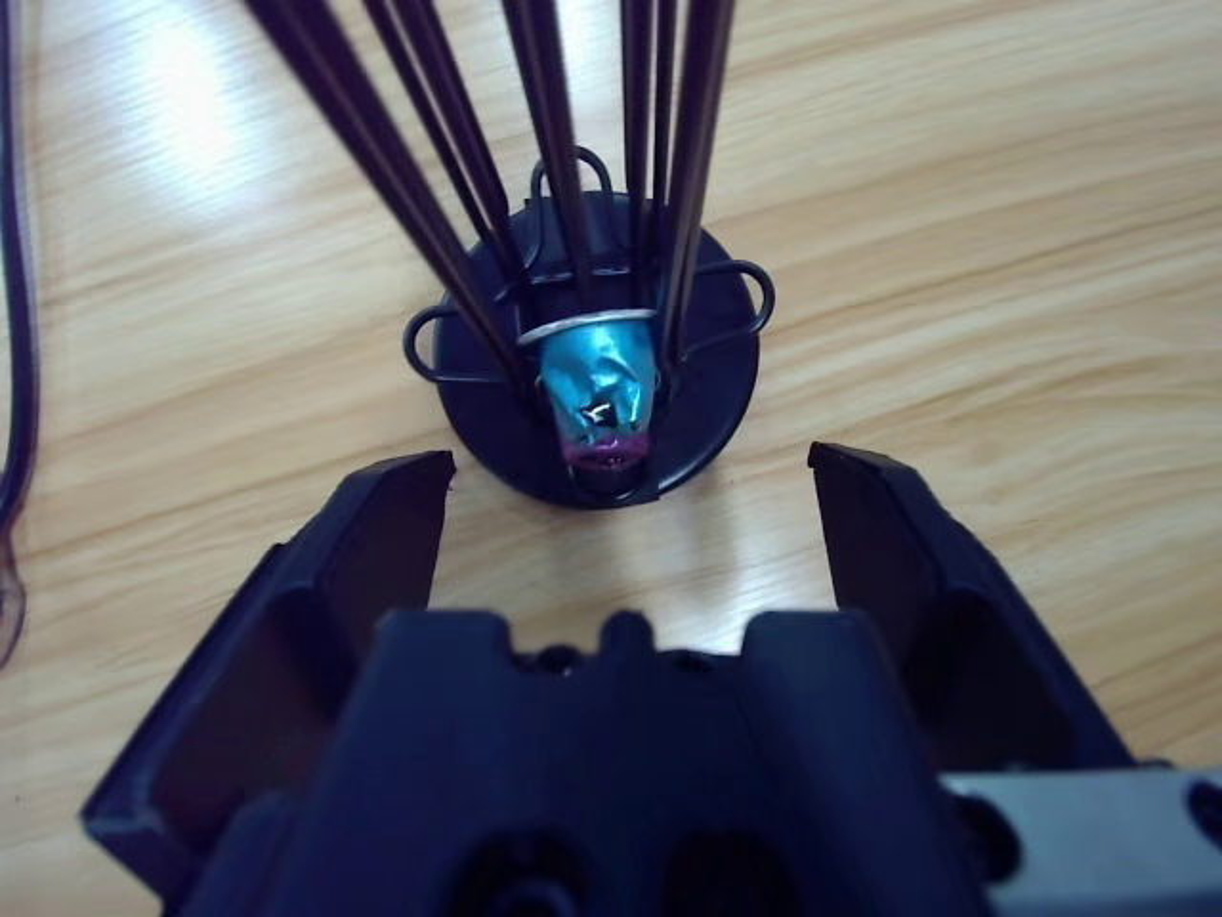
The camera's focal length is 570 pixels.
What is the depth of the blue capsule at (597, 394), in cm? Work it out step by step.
Physical span ≈ 2.8 cm
Edge pixels: (550, 404), (657, 382)
Span in pixels = √((657 − 550)² + (404 − 382)²) = 109 px
Depth = focal length × physical span / span in pixels = 570 × 2.8 / 109 = 14.6 cm
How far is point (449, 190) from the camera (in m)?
0.21
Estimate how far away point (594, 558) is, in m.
0.19
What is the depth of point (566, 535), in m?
0.19
